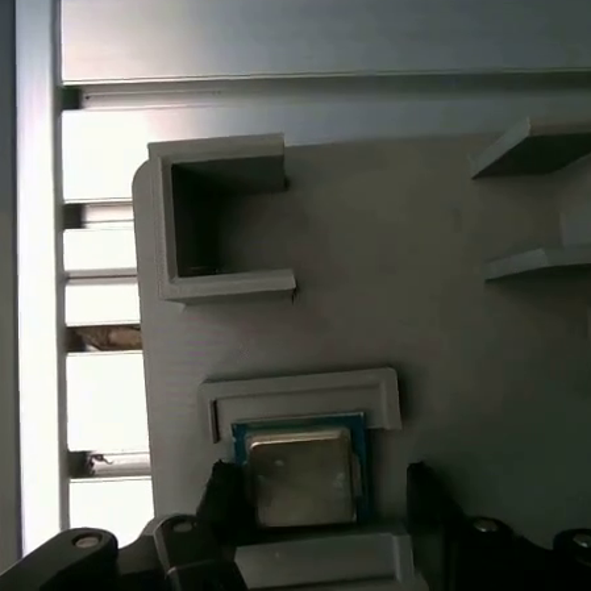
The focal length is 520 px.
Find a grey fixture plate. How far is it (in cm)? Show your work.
Pixel: (363, 390)
Edge pixels: (206, 412), (397, 397)
Size in the image = sqrt((397 - 206)**2 + (412 - 397)**2) = 192 px
True size ~ 5.5 cm
Depth = focal length * true size / size in the image = 520 * 5.5 / 192 = 14.9 cm
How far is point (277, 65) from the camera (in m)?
0.17
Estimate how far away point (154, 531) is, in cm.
11.7
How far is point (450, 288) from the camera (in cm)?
16.3
